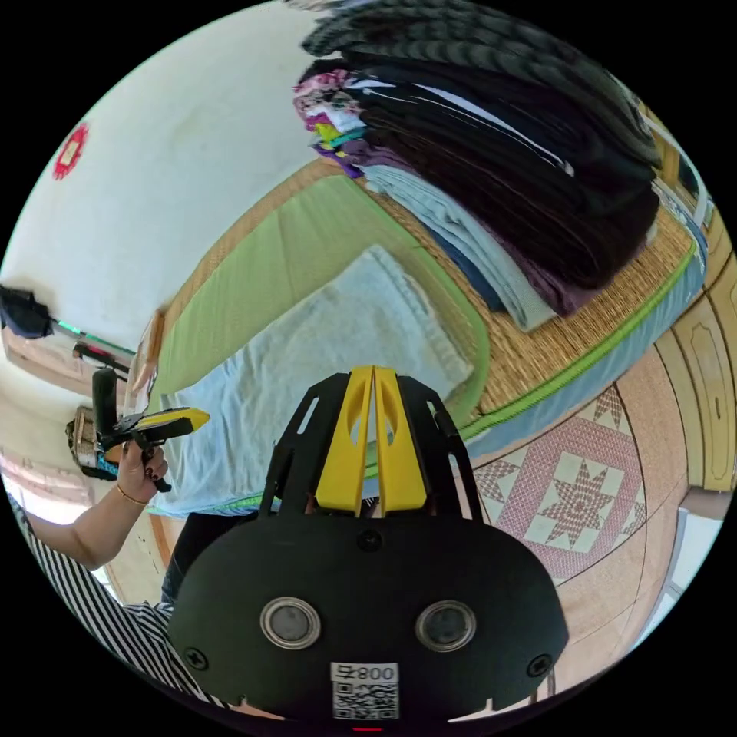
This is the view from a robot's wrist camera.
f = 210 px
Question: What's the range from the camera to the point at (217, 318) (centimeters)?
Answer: 42.2 cm

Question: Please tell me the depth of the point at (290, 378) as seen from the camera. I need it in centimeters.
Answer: 25.9 cm

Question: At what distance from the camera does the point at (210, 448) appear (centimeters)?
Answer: 30.0 cm

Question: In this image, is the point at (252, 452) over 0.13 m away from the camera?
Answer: Yes

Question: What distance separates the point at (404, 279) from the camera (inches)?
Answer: 8.6 in

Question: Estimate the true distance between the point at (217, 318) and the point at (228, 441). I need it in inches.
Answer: 12.1 in

